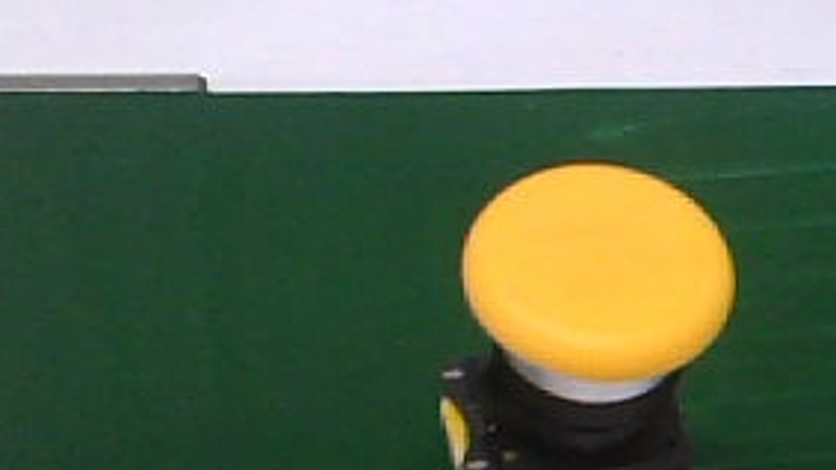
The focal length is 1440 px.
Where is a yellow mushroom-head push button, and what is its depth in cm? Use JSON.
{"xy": [598, 267], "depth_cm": 20.9}
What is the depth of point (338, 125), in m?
0.32
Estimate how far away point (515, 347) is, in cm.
20.8
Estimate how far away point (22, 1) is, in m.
0.43
